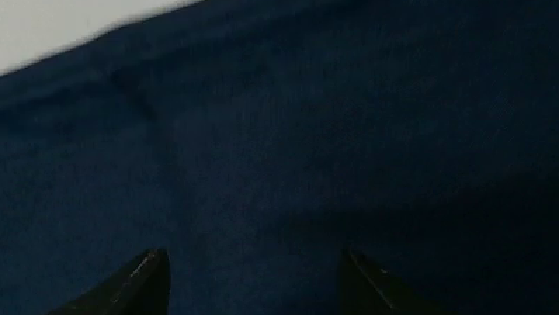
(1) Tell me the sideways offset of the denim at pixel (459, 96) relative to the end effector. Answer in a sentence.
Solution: The horizontal offset in the image from the tool tip to the denim at pixel (459, 96) is 6.0 centimeters right.
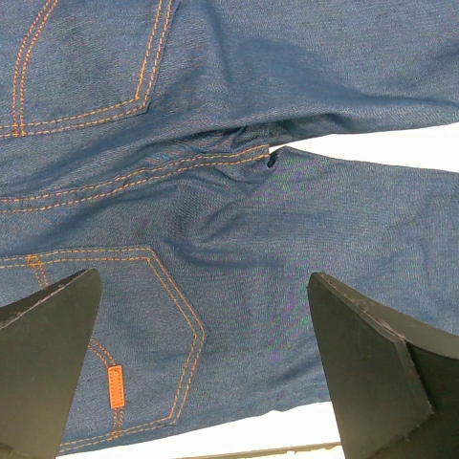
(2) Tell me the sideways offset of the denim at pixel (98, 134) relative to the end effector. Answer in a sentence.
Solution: The horizontal offset in the image from the tool tip to the denim at pixel (98, 134) is 7.9 centimeters left.
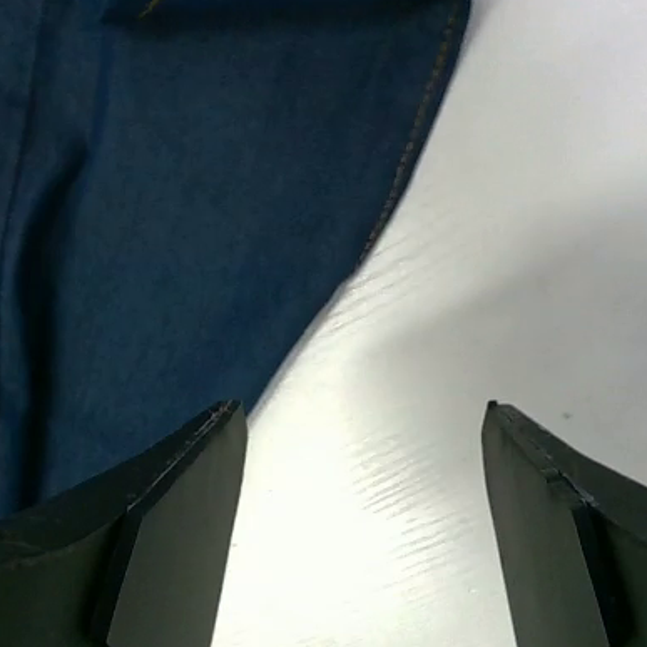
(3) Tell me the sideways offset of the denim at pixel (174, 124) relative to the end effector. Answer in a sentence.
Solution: The horizontal offset in the image from the tool tip to the denim at pixel (174, 124) is 7.0 centimeters left.
